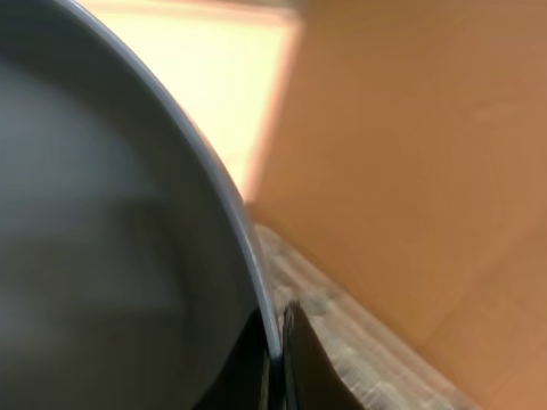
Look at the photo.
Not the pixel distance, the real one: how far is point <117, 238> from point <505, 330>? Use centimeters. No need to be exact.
Straight line: 53 centimeters.
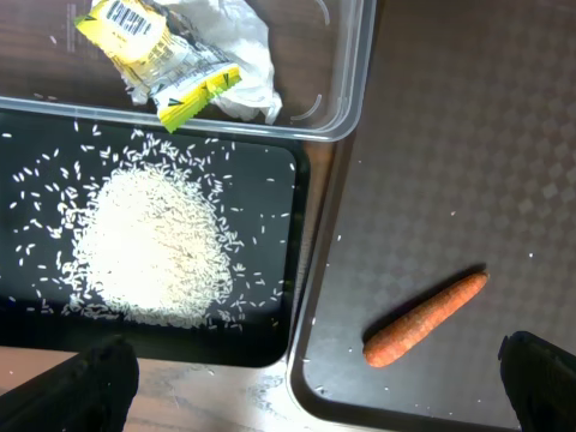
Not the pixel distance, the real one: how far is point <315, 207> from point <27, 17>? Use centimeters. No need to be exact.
Straight line: 27 centimeters.
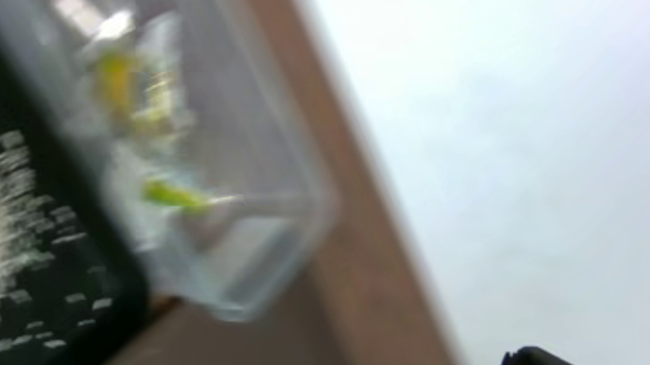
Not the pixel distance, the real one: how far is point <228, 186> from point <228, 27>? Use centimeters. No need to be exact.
Straight line: 14 centimeters.
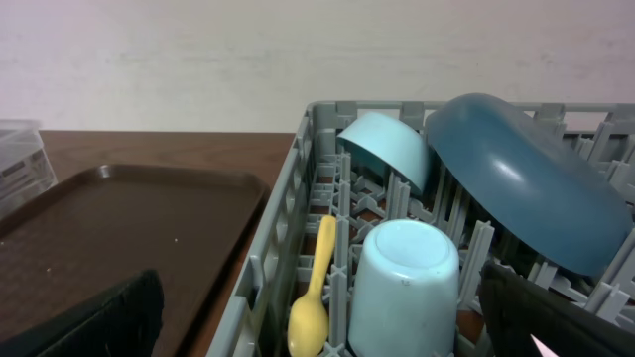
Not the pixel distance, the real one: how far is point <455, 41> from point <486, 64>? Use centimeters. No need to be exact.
Straight line: 7 centimeters.
